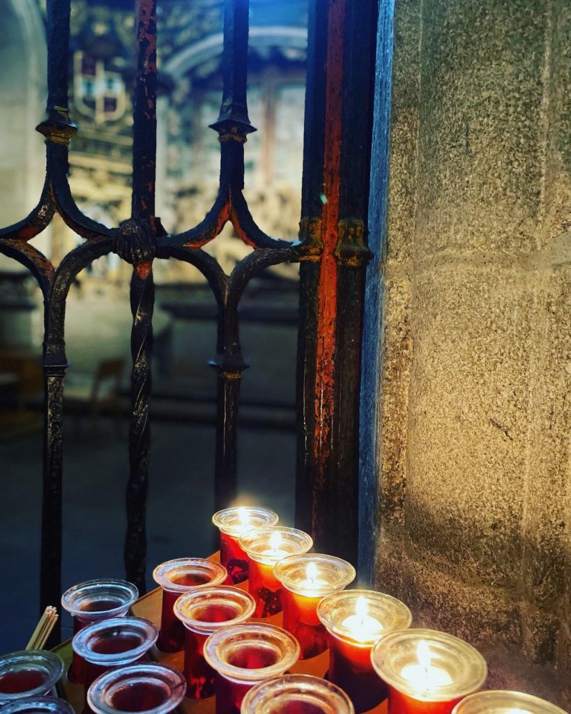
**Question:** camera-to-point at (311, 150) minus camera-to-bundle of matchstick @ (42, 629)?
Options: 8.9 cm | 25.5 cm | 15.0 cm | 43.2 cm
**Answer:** 15.0 cm

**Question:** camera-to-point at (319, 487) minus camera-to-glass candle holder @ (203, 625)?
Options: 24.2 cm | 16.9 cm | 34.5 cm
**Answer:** 24.2 cm

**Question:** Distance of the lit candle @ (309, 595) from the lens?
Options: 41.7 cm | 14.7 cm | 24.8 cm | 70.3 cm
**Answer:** 70.3 cm

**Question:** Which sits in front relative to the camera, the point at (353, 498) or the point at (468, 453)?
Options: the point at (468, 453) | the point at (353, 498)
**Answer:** the point at (468, 453)

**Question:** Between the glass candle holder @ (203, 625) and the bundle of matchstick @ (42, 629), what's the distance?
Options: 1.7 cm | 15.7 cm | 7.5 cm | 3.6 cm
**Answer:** 15.7 cm

